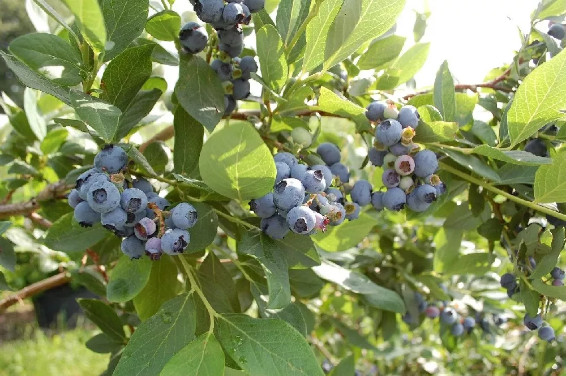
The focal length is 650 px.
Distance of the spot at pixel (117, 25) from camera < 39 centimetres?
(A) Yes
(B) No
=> A
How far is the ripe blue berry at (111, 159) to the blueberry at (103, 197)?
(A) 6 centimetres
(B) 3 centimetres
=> B
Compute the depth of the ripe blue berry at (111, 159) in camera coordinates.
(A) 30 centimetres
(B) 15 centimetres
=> A
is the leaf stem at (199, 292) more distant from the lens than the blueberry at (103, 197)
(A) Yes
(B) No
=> A
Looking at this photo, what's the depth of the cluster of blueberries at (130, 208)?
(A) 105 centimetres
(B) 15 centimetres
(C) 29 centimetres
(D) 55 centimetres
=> C
